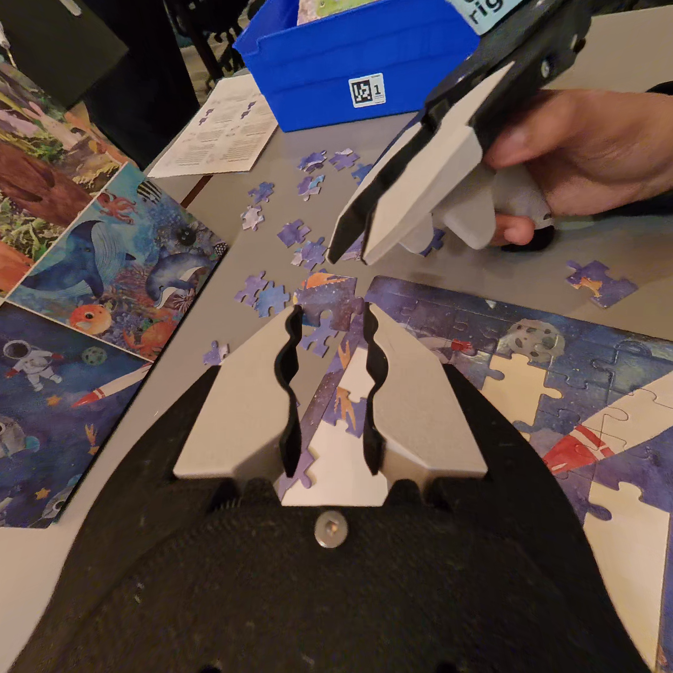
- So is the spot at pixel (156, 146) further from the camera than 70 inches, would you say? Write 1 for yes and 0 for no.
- 0
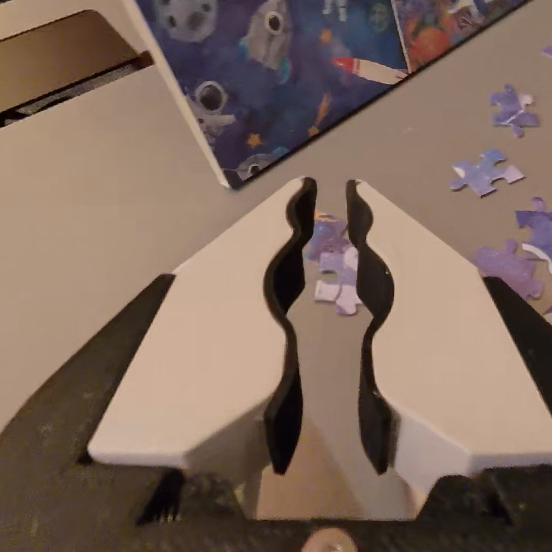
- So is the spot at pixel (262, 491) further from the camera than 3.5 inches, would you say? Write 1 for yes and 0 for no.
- 1
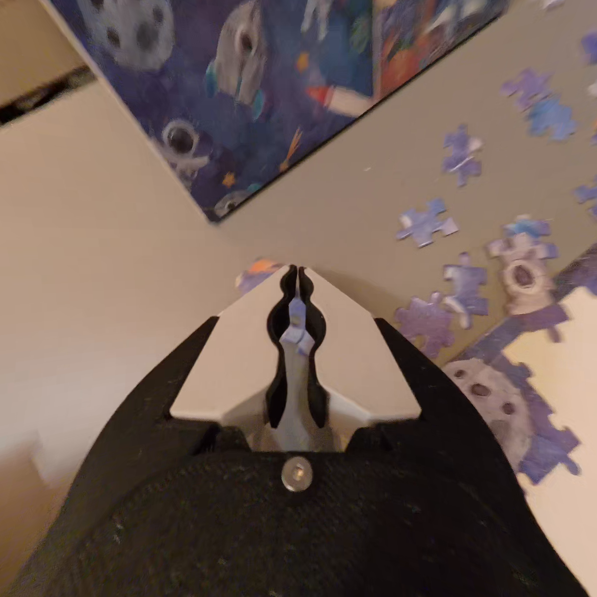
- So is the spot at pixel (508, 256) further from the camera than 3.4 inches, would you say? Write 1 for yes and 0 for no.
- 1
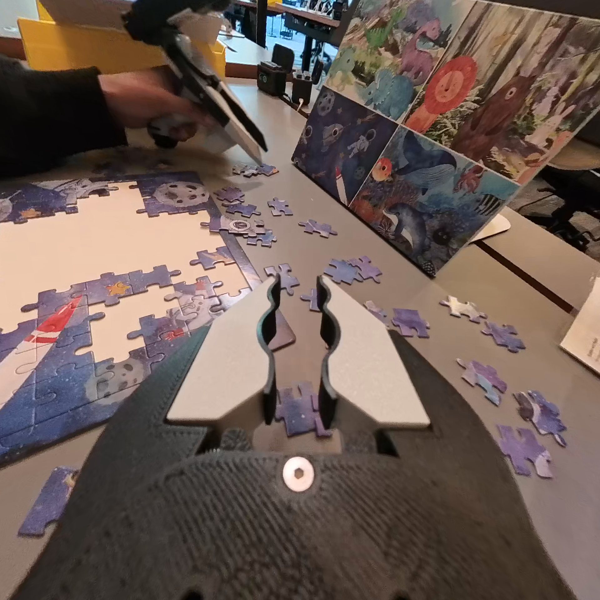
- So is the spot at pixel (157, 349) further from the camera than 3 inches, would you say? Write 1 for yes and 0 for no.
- 1
